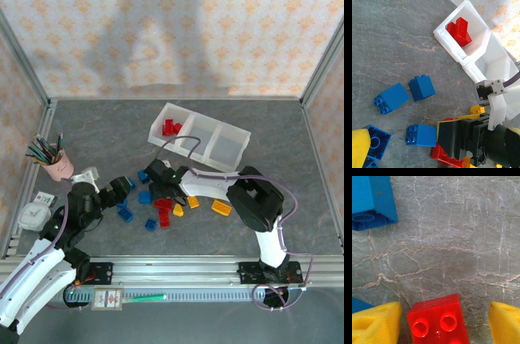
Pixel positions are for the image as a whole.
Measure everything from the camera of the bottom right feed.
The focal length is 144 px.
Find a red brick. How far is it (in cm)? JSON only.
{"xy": [438, 323], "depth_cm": 8.1}
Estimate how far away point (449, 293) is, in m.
0.101
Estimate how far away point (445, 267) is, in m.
0.101
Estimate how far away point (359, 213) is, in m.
0.080
